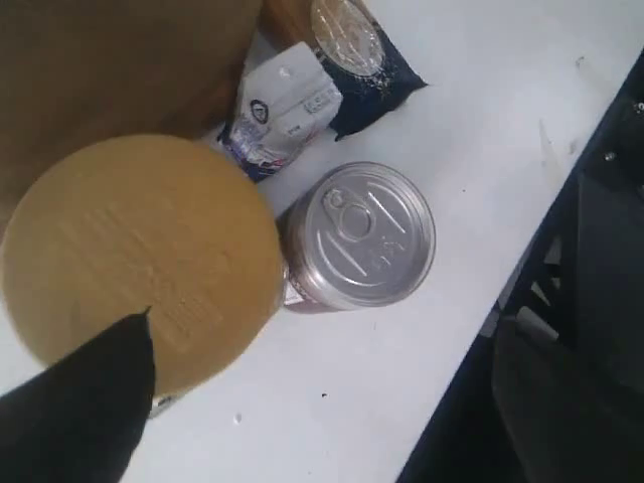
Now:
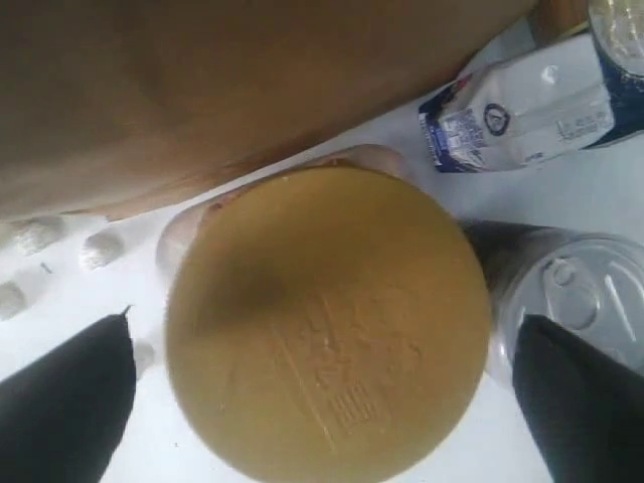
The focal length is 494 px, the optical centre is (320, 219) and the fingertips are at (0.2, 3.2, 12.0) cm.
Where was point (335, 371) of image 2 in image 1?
[164, 288]
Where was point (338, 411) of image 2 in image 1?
[175, 318]
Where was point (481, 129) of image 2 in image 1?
[255, 125]
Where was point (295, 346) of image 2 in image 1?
[125, 278]
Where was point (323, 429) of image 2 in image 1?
[166, 336]
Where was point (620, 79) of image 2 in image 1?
[355, 80]
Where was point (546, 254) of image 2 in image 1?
[319, 186]
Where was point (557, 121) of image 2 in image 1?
[302, 102]
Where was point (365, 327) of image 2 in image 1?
[180, 249]
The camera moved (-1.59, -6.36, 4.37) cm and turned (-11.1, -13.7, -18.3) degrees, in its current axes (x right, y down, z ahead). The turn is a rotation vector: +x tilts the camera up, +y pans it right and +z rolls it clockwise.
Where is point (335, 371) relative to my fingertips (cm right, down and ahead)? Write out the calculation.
In image 1: (164, 288)
Lens distortion: small
Without the rotation = (164, 288) rotated by (11.1, 13.7, 18.3) degrees = (287, 160)
Shift in y = 160 - 371 = -211 px
Pixels from centre = 160 - 219 = -59 px
Depth = (focal length × move down - pixels from centre × move ahead) / shift = (494 × (-6.36) - (-59) × 4.37) / (-211) = (-3141.84 - (-257.83)) / (-211) = -2884.01 / (-211) = 13.7 cm
Right of the camera = (x - centre x) × depth / focal length = (335 - 320) × 13.7 / 494 = 0.4 cm
Down from the camera = (y - centre y) × depth / focal length = (371 - 219) × 13.7 / 494 = 4.2 cm
Offset = (right, down, depth) - fingertips = (0.4, 4.2, 13.7) - (0.2, 3.2, 12.0) = (0.2, 1.0, 1.7) cm
Would closing now pinch that exact spot? maybe
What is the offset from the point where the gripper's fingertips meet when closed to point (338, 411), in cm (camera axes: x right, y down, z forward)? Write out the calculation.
In image 1: (175, 318)
Lens distortion: small
Without the rotation = (175, 318) rotated by (11.1, 13.7, 18.3) degrees = (289, 191)
Shift in y = 191 - 411 = -220 px
Pixels from centre = 191 - 219 = -28 px
Depth = (focal length × move down - pixels from centre × move ahead) / shift = (494 × (-6.36) - (-28) × 4.37) / (-220) = (-3141.84 - (-122.36)) / (-220) = -3019.48 / (-220) = 13.7 cm
Right of the camera = (x - centre x) × depth / focal length = (338 - 320) × 13.7 / 494 = 0.5 cm
Down from the camera = (y - centre y) × depth / focal length = (411 - 219) × 13.7 / 494 = 5.3 cm
Offset = (right, down, depth) - fingertips = (0.5, 5.3, 13.7) - (0.2, 3.2, 12.0) = (0.3, 2.1, 1.7) cm
Would closing now pinch that exact spot? no
